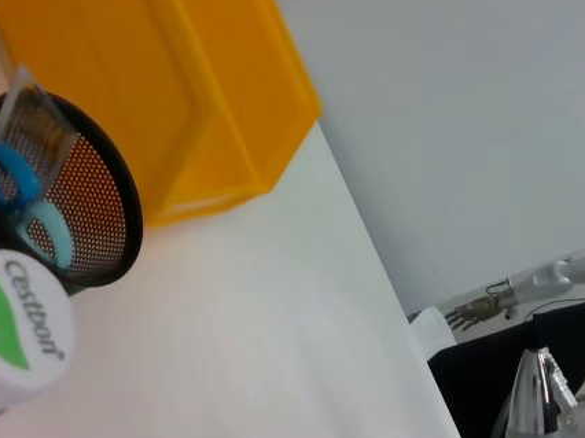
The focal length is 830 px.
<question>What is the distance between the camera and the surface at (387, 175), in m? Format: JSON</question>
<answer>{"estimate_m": 0.888}</answer>
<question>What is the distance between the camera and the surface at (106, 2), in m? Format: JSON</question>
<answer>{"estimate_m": 0.457}</answer>
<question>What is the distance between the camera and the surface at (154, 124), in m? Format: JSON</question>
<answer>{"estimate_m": 0.449}</answer>
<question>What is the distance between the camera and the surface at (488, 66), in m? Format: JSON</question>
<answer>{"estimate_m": 0.826}</answer>
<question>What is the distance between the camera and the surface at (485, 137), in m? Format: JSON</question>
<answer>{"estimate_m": 0.841}</answer>
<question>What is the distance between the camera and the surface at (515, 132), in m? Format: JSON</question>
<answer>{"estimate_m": 0.829}</answer>
